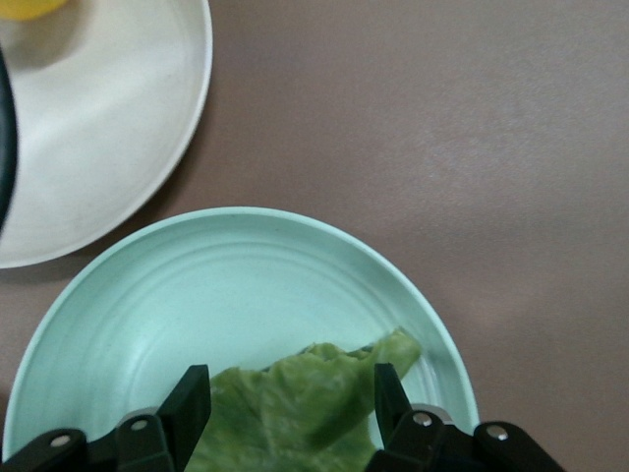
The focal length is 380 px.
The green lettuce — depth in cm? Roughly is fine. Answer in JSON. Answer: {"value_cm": 15}
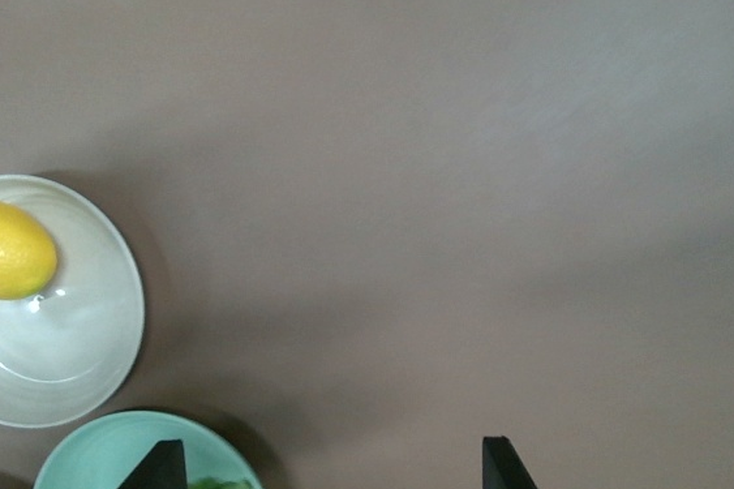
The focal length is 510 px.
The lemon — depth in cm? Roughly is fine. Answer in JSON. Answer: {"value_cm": 34}
